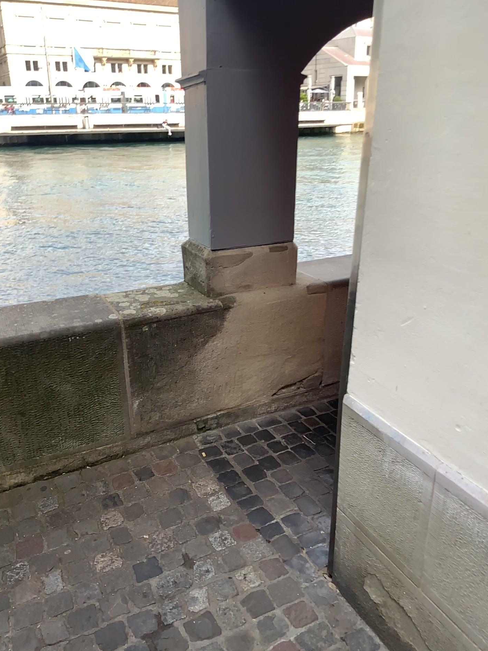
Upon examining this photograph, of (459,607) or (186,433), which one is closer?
(459,607)

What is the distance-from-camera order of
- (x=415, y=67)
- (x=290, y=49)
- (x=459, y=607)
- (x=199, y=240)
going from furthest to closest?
(x=199, y=240) → (x=290, y=49) → (x=459, y=607) → (x=415, y=67)

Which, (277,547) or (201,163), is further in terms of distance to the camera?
(201,163)

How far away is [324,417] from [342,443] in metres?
1.23

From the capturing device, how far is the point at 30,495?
2.36m

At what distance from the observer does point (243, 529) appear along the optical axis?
2.14 meters

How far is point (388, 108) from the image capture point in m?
1.35

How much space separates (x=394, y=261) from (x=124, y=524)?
4.91 feet

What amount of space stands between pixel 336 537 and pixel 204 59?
194 centimetres

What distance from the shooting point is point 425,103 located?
1.23 meters

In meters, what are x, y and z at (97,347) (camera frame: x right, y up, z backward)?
(-0.63, -0.10, -2.39)

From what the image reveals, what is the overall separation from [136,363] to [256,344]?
627 millimetres

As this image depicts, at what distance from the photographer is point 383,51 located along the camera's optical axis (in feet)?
4.44

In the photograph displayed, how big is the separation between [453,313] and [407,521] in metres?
0.60

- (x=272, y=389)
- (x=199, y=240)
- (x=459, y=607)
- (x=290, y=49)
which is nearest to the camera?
(x=459, y=607)

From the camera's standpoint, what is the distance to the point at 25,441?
2.37 m

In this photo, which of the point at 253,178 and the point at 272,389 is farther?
the point at 272,389

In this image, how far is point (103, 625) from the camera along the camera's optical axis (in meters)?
1.76

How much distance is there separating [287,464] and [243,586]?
718 mm

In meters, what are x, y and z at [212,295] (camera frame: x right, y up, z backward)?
(-0.15, 0.14, -2.68)

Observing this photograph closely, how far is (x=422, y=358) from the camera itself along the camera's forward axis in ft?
4.45

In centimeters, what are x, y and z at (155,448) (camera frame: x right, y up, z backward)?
(-43, -59, -266)

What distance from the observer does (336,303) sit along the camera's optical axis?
292cm
